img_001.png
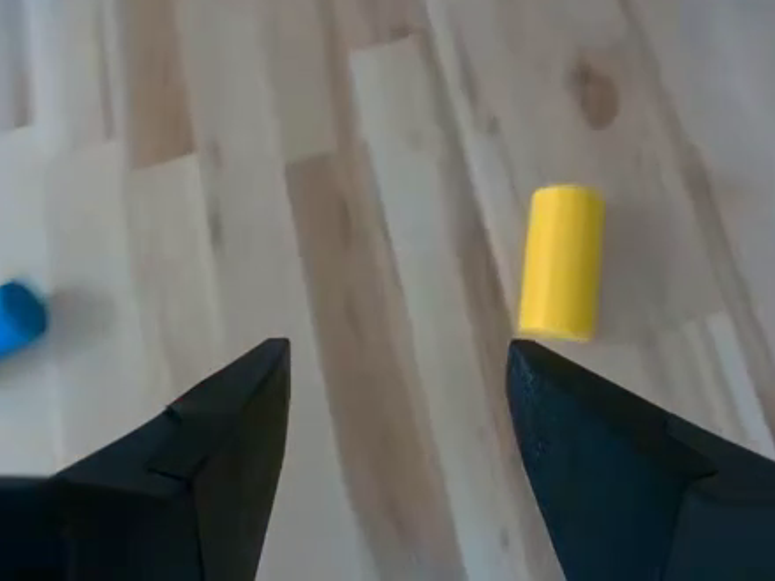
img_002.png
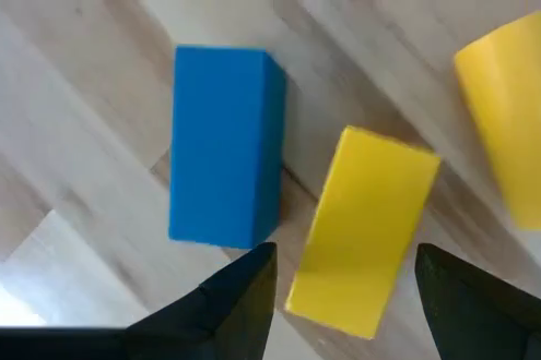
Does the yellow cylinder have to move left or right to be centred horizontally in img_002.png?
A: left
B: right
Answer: A
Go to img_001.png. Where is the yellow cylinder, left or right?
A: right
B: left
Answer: A
